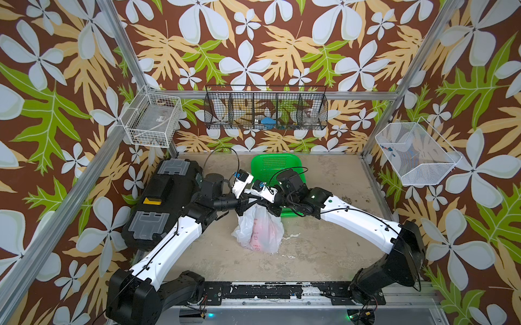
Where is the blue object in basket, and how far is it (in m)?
(268, 122), 0.966 m
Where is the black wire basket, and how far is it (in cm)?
(247, 107), 99.9 cm
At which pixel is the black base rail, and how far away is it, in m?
(213, 293), 0.757 m
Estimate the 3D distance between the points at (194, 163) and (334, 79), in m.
0.76
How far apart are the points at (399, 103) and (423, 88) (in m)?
0.15
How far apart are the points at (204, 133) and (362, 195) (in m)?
0.94
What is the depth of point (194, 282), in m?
0.64
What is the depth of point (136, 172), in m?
0.88
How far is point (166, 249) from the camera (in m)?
0.46
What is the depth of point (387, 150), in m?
0.90
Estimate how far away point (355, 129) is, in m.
1.13
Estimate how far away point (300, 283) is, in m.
0.78
